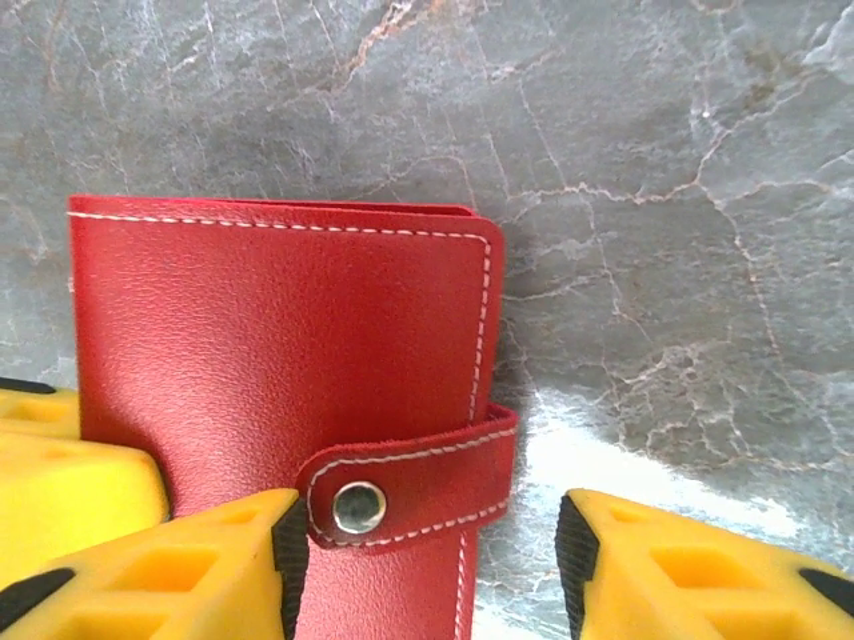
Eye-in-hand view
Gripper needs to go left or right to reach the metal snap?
left
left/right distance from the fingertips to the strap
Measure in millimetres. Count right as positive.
2
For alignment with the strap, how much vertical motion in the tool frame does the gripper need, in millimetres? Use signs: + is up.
3
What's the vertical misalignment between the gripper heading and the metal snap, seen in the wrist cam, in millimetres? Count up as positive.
4
